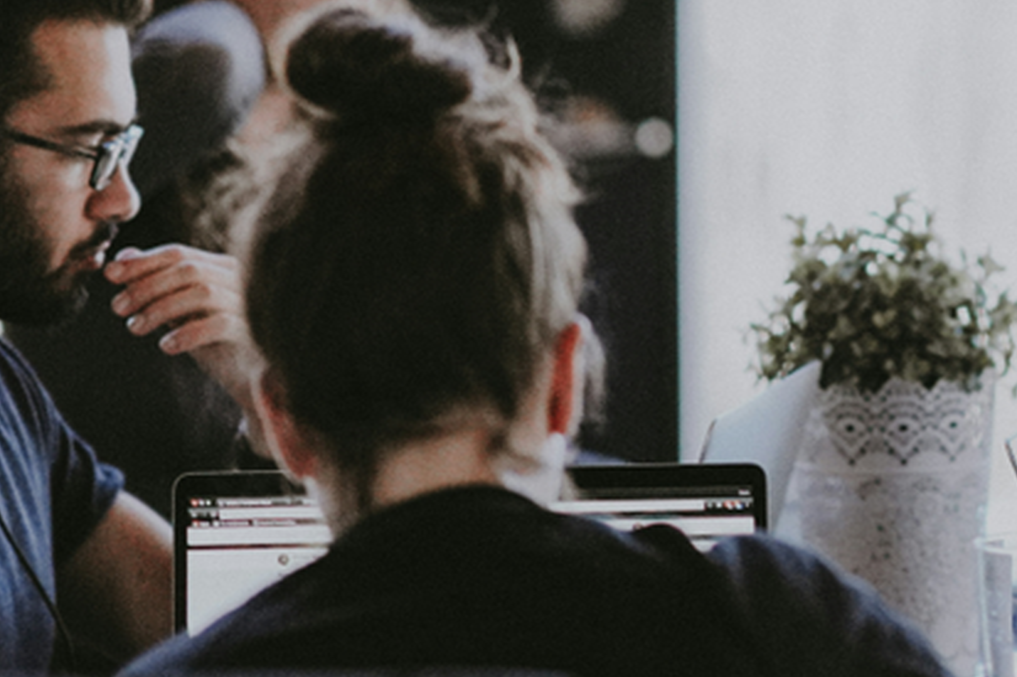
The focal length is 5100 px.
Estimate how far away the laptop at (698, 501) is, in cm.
275.6
